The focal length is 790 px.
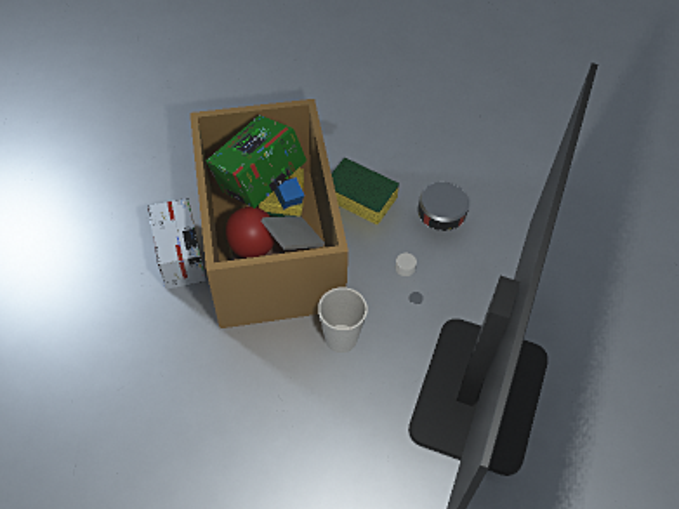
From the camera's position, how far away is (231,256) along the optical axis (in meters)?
1.247

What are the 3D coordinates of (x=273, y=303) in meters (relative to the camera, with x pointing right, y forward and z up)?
(-0.101, 1.193, -0.074)

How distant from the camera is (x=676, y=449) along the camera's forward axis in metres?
1.136

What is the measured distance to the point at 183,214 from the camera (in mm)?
1259

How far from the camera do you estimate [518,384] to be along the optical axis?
1177mm

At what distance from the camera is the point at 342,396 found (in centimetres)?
117.1

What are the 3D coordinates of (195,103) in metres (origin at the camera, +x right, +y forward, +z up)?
(-0.273, 1.493, 0.285)

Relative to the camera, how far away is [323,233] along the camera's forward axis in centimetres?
130.9

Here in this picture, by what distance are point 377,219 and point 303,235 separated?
205 mm

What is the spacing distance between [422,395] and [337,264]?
0.234 meters

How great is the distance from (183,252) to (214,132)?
0.208 metres

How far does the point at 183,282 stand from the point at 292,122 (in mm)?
315

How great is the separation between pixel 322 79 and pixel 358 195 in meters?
0.324

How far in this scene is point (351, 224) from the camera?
1345 millimetres

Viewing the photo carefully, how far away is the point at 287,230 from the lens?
1.166 meters

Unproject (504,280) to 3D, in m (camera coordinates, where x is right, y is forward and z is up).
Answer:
(0.202, 0.960, -0.032)

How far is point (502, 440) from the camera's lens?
3.701ft
